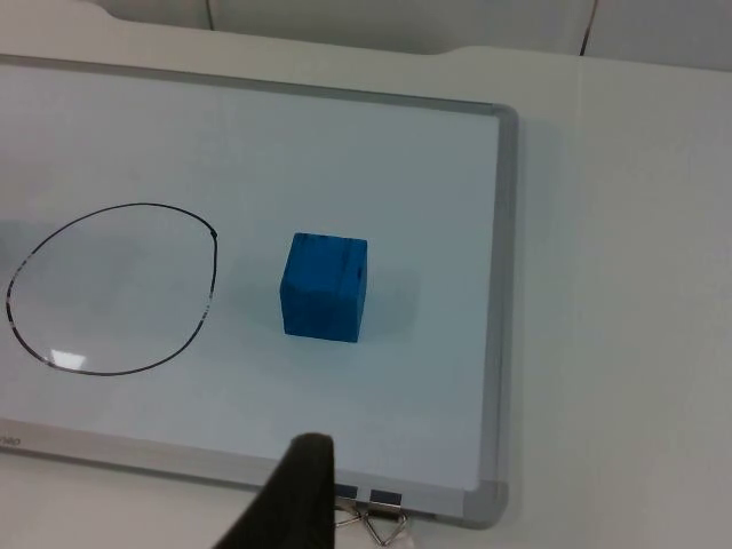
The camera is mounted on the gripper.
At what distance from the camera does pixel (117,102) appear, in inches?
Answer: 25.4 in
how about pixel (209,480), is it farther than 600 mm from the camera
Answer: no
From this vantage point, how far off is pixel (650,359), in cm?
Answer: 46.8 cm
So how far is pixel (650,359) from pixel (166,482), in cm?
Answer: 31.9 cm
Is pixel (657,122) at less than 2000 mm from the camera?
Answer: yes
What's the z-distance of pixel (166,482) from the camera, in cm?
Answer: 41.1 cm
